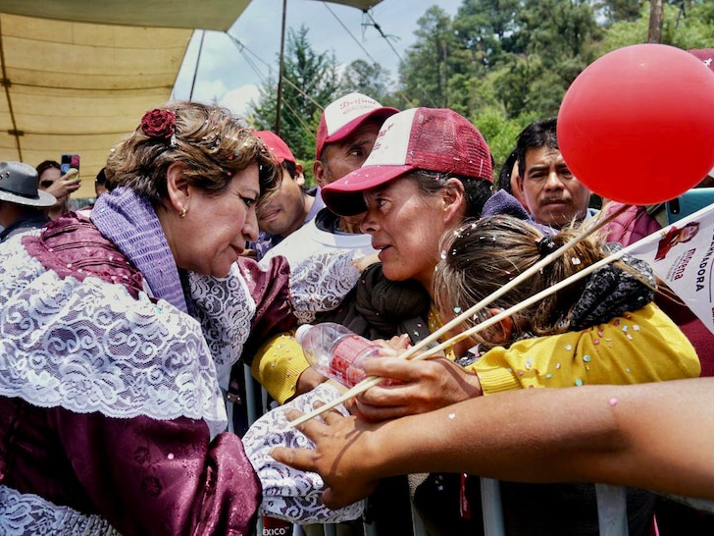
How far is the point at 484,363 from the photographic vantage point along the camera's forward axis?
146 cm

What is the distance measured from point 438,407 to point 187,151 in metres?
1.05

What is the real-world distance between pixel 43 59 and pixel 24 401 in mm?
9356

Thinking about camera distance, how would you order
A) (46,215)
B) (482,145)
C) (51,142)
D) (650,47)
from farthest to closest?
(51,142)
(46,215)
(482,145)
(650,47)

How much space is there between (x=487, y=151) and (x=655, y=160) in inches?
46.7

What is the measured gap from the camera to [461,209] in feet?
7.26

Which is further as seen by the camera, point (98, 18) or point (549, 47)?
point (549, 47)

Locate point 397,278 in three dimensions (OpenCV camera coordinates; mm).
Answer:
(137, 35, 2141)

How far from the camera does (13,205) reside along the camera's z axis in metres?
5.22

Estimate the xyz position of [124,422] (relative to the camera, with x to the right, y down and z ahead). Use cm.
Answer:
(-53, 35, 144)

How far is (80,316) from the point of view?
1467 mm

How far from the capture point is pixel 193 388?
1.54m

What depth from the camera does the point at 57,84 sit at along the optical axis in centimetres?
967

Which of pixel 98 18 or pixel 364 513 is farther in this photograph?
pixel 98 18

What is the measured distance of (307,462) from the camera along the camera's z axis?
1503mm

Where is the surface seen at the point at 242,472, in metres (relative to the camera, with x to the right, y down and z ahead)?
(-0.28, 0.50, 1.56)

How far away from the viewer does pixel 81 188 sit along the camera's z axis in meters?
13.0

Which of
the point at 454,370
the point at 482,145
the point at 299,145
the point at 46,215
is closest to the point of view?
the point at 454,370

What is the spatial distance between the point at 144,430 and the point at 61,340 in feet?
0.94

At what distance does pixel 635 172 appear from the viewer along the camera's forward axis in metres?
1.21

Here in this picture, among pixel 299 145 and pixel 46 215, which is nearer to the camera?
pixel 46 215

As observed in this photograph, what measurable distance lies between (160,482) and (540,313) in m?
0.99

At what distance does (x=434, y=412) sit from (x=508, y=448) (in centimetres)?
20
